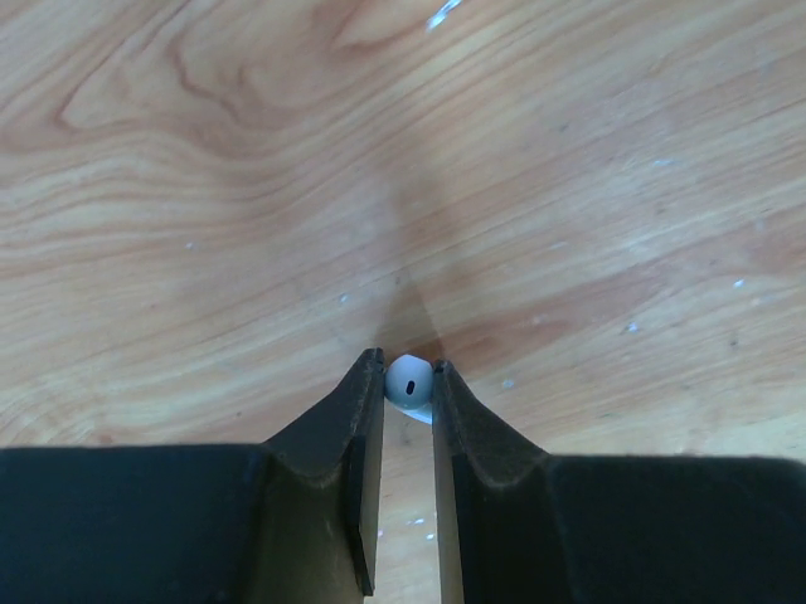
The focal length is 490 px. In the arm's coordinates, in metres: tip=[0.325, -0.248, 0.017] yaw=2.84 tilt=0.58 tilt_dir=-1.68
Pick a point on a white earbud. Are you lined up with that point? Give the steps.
White earbud: at (409, 376)
Spot straight below the gripper: (408, 367)
Offset right in the image ~ 0.001 m
Offset up in the image ~ 0.000 m
Image right, in the arm's axes = (cos(yaw), sin(yaw)) = (cos(2.84), sin(2.84)) = (-0.955, 0.297)
Image up, in the arm's axes = (-sin(yaw), cos(yaw)) = (-0.297, -0.955)
Move = offset right * image right + offset up * image up = 0.001 * (-0.955, 0.297) + 0.000 * (-0.297, -0.955) = (-0.001, 0.000) m
Target = tip + move = (0.325, -0.248) + (-0.001, 0.000) = (0.324, -0.248) m
Distance to move = sqrt((-0.001)**2 + 0.000**2) = 0.001 m
Lined up (within 0.02 m)? 0.001 < 0.02, so yes
